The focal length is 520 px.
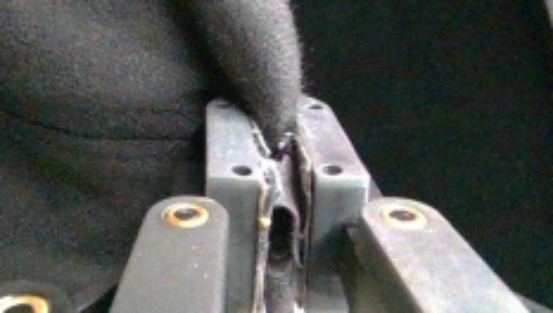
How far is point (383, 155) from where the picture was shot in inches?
49.62

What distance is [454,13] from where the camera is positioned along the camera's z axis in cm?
113.9

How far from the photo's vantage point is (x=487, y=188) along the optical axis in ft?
3.85

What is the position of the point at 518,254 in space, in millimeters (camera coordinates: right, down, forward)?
(506, 205, 1169)

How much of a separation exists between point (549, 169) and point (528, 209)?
0.10m

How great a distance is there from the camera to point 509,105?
1124 millimetres

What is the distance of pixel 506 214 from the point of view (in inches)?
45.82

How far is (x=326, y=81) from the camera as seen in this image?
4.211ft

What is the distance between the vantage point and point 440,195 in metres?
1.22

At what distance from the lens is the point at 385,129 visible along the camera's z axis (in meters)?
1.24

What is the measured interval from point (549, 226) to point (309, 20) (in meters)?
0.69

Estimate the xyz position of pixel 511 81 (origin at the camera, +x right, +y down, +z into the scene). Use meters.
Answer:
(0.483, -0.158, 1.115)

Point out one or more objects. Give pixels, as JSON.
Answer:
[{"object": "black fabric", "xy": [13, 65]}]
